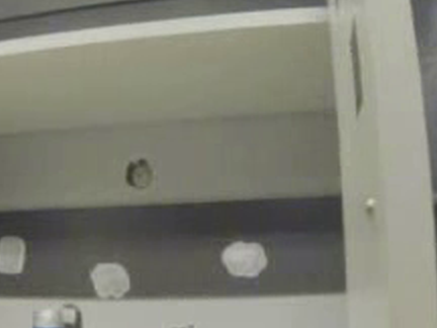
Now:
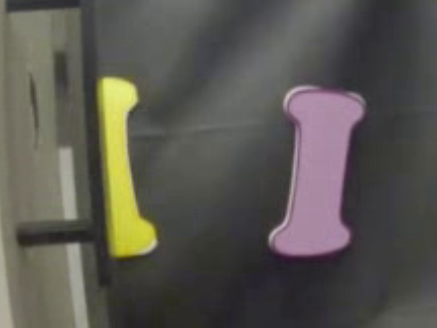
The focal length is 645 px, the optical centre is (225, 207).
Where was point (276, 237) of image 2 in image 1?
out of view
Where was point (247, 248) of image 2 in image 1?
out of view
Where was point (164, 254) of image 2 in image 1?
out of view
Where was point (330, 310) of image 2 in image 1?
out of view
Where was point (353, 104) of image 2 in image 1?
out of view
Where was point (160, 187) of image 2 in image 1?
hidden
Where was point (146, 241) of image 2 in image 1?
out of view
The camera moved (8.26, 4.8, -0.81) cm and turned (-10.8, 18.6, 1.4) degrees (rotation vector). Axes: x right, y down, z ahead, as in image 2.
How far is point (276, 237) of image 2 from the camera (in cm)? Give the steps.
In image 1: out of view, so can't triangulate
Depth by eye ≈ 107.1 cm
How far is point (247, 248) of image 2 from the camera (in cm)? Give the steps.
In image 1: out of view, so can't triangulate
Depth by eye ≈ 106.2 cm
